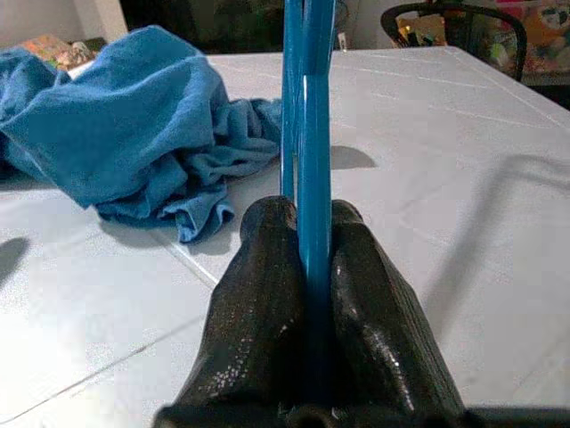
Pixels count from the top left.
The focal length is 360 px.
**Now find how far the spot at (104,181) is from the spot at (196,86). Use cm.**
8.6 centimeters

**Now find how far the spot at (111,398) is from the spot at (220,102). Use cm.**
19.7 centimeters

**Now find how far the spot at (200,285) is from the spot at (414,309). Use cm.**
13.1 centimeters

